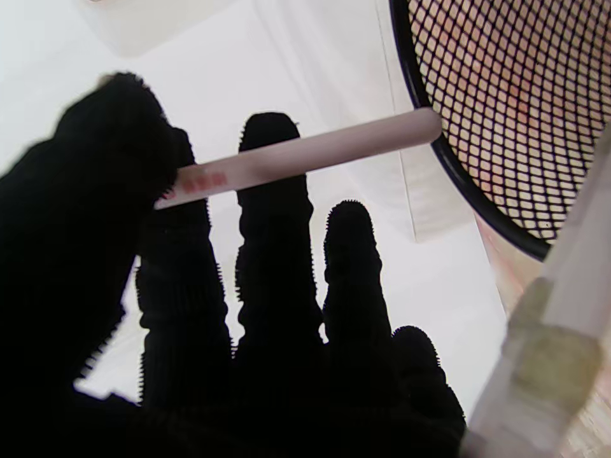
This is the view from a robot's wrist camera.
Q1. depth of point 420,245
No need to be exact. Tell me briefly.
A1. Somewhere near 408 mm.

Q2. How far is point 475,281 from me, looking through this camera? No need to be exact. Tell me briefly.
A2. Depth: 425 mm.

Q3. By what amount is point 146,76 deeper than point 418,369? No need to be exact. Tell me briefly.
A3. About 171 mm further away.

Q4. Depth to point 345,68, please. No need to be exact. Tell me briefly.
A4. 334 mm or so.

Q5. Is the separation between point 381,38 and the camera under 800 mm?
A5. yes

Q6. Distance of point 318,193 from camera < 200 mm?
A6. no

